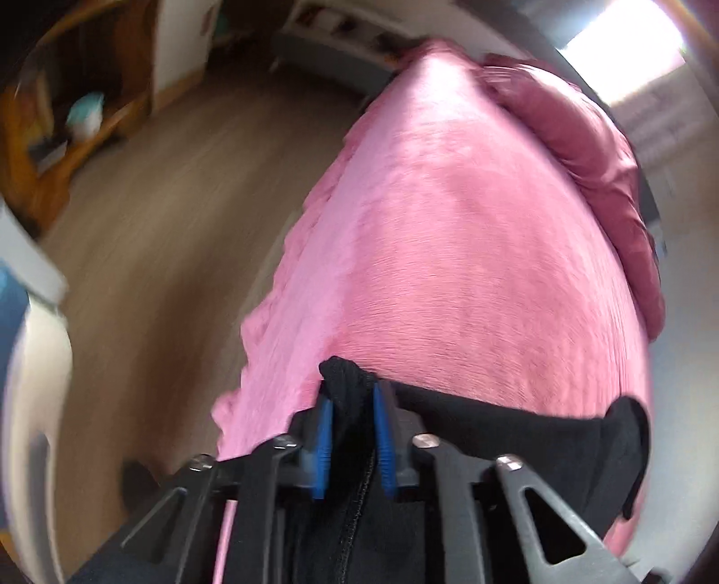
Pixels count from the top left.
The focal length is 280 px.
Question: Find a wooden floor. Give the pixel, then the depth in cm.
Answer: 180,216, 57 cm

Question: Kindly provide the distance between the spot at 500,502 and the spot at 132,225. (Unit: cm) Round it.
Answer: 81

